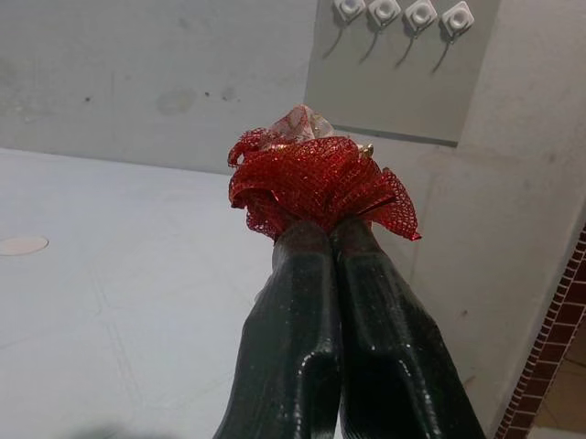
proximity winner point (x=407, y=160) vs point (x=58, y=385): point (x=58, y=385)
point (x=450, y=225) distance from viewpoint: 77.2 cm
range to point (x=503, y=58): 66.3 cm
point (x=453, y=200) camera range: 75.6 cm
point (x=153, y=409) depth value: 21.9 cm
point (x=106, y=399) depth value: 22.3 cm
